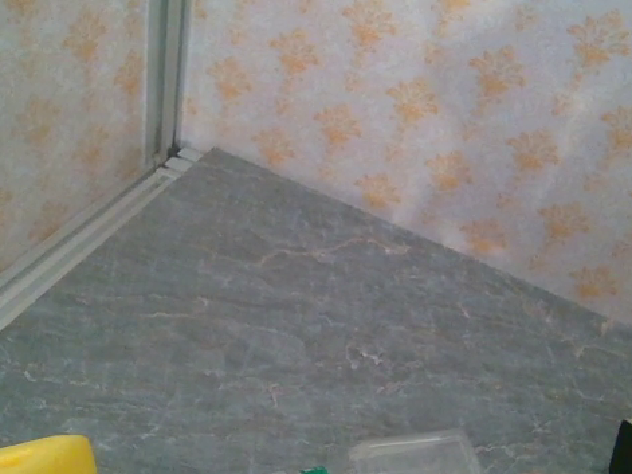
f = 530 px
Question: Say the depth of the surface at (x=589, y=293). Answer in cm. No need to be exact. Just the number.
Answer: 63

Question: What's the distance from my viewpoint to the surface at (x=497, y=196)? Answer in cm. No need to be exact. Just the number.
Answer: 60

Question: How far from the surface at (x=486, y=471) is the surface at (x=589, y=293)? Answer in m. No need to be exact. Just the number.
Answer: 0.30

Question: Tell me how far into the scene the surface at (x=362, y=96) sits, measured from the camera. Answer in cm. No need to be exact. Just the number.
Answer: 60

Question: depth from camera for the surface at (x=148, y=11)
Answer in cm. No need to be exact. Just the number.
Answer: 59

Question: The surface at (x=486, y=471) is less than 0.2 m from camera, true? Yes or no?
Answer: no

